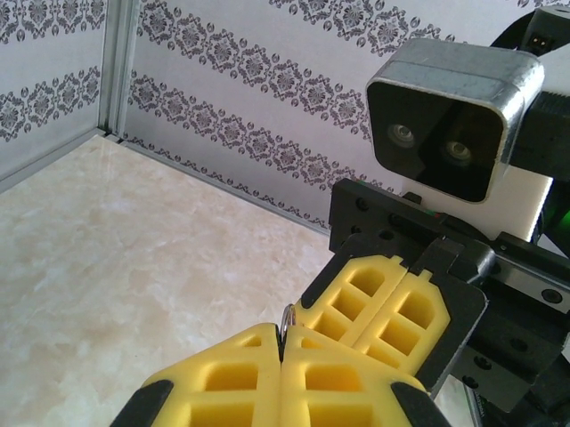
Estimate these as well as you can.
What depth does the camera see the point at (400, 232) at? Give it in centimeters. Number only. 14.5
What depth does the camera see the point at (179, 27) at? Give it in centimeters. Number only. 59.3
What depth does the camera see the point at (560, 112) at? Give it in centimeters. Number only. 8.8
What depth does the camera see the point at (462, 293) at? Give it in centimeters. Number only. 11.4
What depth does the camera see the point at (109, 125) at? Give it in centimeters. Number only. 69.4
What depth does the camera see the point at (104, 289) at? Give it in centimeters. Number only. 41.4
